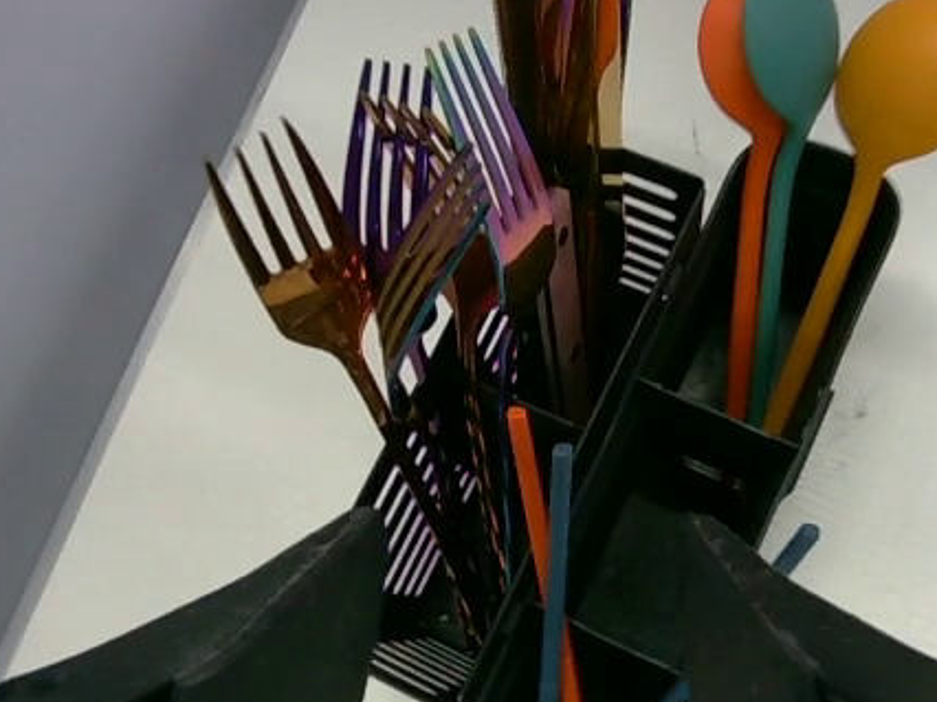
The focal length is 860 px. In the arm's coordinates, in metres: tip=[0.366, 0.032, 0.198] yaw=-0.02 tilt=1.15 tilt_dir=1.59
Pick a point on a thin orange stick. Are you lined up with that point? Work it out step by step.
Thin orange stick: pixel (522, 450)
Going straight down, the gripper lands at: (555, 564)
Gap right in the image ≈ -0.005 m
Gap up in the image ≈ 0.023 m
Image right, in the arm's axes = (cos(yaw), sin(yaw)) = (cos(-0.02), sin(-0.02)) = (1.000, -0.020)
Image up, in the arm's axes = (-sin(yaw), cos(yaw)) = (0.020, 1.000)
Move = gap right · image right + gap up · image up = -0.005 · (1.000, -0.020) + 0.023 · (0.020, 1.000) = (-0.005, 0.023) m
New position = tip + move = (0.366, 0.032) + (-0.005, 0.023) = (0.361, 0.055) m
Length of the move = √((-0.005)² + 0.023²) = 0.024 m
Lined up (within 0.02 m)? 0.024 ≥ 0.02, so no
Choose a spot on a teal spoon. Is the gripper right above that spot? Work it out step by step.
Teal spoon: pixel (792, 16)
Going straight down, the gripper lands at: (555, 564)
Gap right in the image ≈ 0.062 m
Gap up in the image ≈ 0.141 m
Image right, in the arm's axes = (cos(yaw), sin(yaw)) = (cos(-0.02), sin(-0.02)) = (1.000, -0.020)
Image up, in the arm's axes = (-sin(yaw), cos(yaw)) = (0.020, 1.000)
Move = gap right · image right + gap up · image up = 0.062 · (1.000, -0.020) + 0.141 · (0.020, 1.000) = (0.065, 0.140) m
New position = tip + move = (0.366, 0.032) + (0.065, 0.140) = (0.431, 0.172) m
Length of the move = √(0.065² + 0.140²) = 0.154 m
Lined up (within 0.02 m)? 0.154 ≥ 0.02, so no
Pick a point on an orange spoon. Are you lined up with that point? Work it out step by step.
Orange spoon: pixel (729, 78)
Going straight down, the gripper lands at: (555, 564)
Gap right in the image ≈ 0.046 m
Gap up in the image ≈ 0.130 m
Image right, in the arm's axes = (cos(yaw), sin(yaw)) = (cos(-0.02), sin(-0.02)) = (1.000, -0.020)
Image up, in the arm's axes = (-sin(yaw), cos(yaw)) = (0.020, 1.000)
Move = gap right · image right + gap up · image up = 0.046 · (1.000, -0.020) + 0.130 · (0.020, 1.000) = (0.049, 0.129) m
New position = tip + move = (0.366, 0.032) + (0.049, 0.129) = (0.415, 0.161) m
Length of the move = √(0.049² + 0.129²) = 0.138 m
Lined up (within 0.02 m)? 0.138 ≥ 0.02, so no
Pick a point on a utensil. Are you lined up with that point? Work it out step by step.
Utensil: pixel (918, 64)
Going straight down, the gripper lands at: (555, 564)
Gap right in the image ≈ 0.093 m
Gap up in the image ≈ 0.124 m
Image right, in the arm's axes = (cos(yaw), sin(yaw)) = (cos(-0.02), sin(-0.02)) = (1.000, -0.020)
Image up, in the arm's axes = (-sin(yaw), cos(yaw)) = (0.020, 1.000)
Move = gap right · image right + gap up · image up = 0.093 · (1.000, -0.020) + 0.124 · (0.020, 1.000) = (0.095, 0.122) m
New position = tip + move = (0.366, 0.032) + (0.095, 0.122) = (0.461, 0.154) m
Length of the move = √(0.095² + 0.122²) = 0.155 m
Lined up (within 0.02 m)? 0.155 ≥ 0.02, so no
